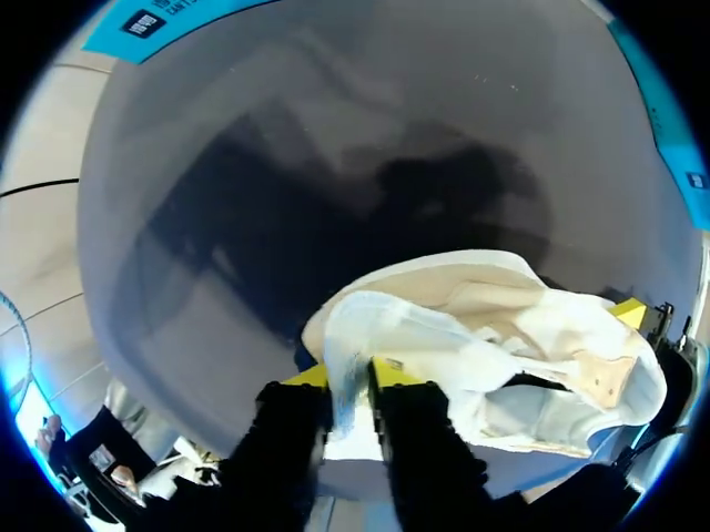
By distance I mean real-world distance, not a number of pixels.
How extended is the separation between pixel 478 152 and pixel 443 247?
0.069m

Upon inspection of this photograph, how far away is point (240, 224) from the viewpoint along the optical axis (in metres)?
0.155

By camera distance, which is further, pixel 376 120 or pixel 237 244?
pixel 237 244

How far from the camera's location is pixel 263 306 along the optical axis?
0.550ft

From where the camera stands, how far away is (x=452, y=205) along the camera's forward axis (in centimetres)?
13.2

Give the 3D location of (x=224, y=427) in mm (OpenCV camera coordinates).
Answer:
(-172, 208, 226)

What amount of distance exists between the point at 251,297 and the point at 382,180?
0.415ft

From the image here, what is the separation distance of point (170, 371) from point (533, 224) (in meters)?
0.414

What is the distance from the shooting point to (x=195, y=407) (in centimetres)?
22.8

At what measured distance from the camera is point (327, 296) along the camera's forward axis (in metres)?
0.158

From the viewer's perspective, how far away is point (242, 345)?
18.1 centimetres

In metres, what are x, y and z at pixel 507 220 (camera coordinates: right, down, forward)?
(0.102, -0.034, 0.128)

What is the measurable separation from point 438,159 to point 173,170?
0.719 ft

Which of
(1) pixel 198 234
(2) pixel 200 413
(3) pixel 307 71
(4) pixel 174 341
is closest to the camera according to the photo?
(3) pixel 307 71

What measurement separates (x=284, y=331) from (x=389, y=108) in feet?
0.576

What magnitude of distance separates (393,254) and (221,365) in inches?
7.61

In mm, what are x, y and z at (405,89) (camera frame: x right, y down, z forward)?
(34, -119, 117)

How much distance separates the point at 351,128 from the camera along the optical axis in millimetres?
129

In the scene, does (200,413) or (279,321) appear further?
(200,413)

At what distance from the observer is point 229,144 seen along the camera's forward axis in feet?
0.463

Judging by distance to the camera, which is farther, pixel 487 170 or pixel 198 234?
pixel 198 234

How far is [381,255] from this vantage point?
0.146 m

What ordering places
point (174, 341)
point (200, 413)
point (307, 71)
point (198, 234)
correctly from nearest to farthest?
1. point (307, 71)
2. point (198, 234)
3. point (174, 341)
4. point (200, 413)
